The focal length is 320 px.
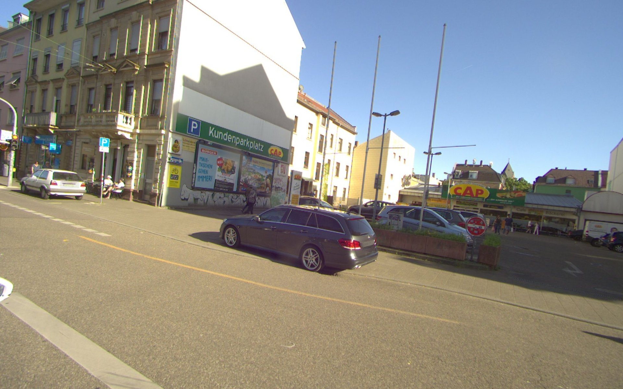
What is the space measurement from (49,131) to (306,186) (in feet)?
83.1

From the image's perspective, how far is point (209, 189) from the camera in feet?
66.7

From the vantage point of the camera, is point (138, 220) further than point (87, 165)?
No

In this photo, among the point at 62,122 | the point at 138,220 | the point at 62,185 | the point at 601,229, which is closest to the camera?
the point at 138,220

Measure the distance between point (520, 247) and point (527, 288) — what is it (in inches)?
489

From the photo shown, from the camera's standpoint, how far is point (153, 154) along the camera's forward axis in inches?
729

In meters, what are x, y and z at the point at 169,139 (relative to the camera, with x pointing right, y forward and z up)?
(-7.91, 17.66, 3.38)

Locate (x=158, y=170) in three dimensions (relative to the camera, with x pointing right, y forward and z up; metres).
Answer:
(-8.63, 17.91, 1.73)

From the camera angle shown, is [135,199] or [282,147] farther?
[282,147]

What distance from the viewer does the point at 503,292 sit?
7779 millimetres

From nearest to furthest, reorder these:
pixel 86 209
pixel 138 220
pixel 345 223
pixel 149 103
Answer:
pixel 345 223 < pixel 138 220 < pixel 86 209 < pixel 149 103

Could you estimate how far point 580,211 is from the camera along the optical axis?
4352 centimetres

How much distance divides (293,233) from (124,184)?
1603 centimetres

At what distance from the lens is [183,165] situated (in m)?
18.6

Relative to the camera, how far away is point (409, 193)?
175ft

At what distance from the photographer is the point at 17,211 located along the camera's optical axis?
36.5 ft

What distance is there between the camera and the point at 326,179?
140 feet

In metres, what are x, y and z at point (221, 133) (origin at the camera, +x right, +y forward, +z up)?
(-5.95, 20.76, 4.37)

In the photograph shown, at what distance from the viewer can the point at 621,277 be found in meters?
12.0

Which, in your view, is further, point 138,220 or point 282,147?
point 282,147

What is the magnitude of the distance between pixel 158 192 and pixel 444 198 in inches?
1723

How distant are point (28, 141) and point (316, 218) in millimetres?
29936

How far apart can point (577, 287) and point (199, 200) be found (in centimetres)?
1824
